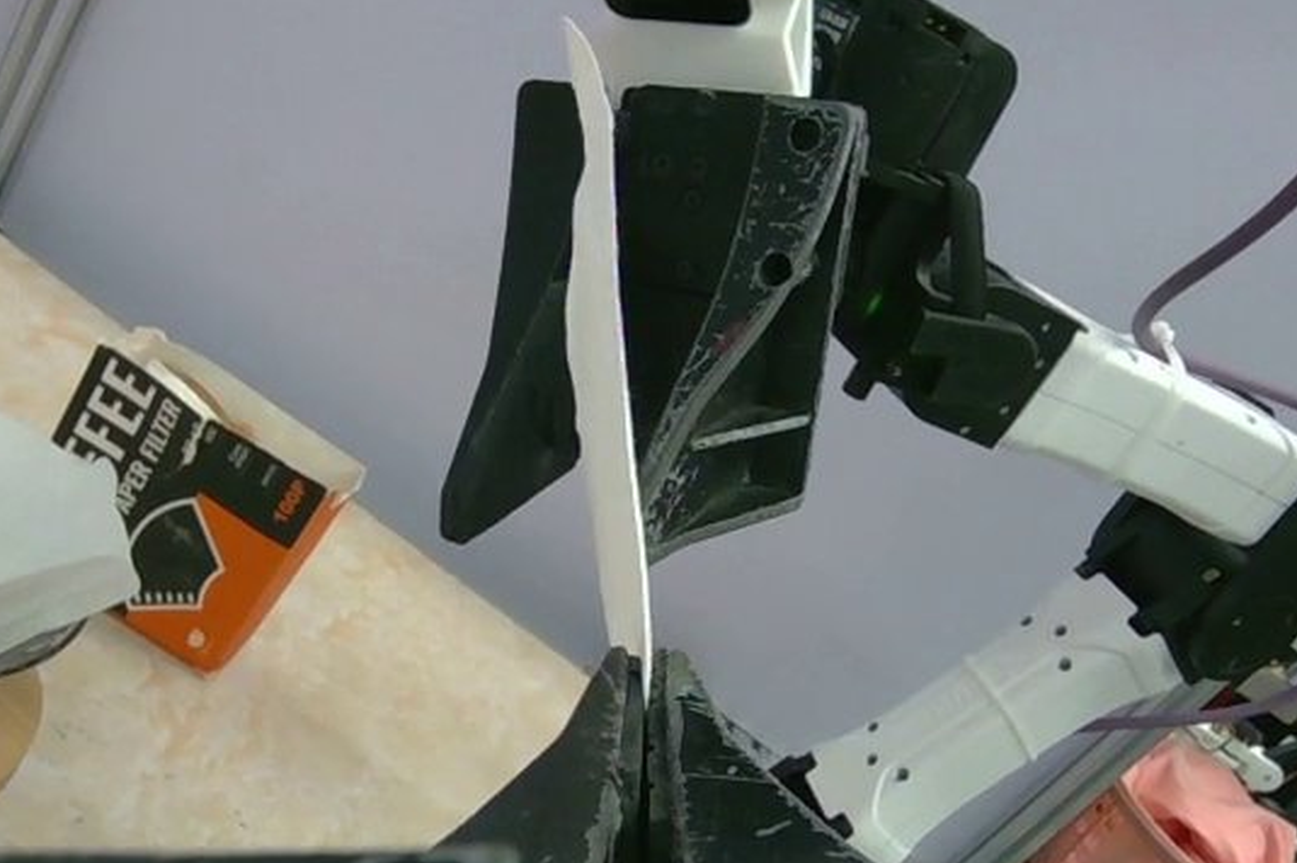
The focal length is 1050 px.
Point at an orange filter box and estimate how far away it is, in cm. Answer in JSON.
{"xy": [233, 481], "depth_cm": 53.7}
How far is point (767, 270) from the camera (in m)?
0.248
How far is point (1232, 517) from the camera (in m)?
0.477
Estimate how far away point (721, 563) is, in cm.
88.4
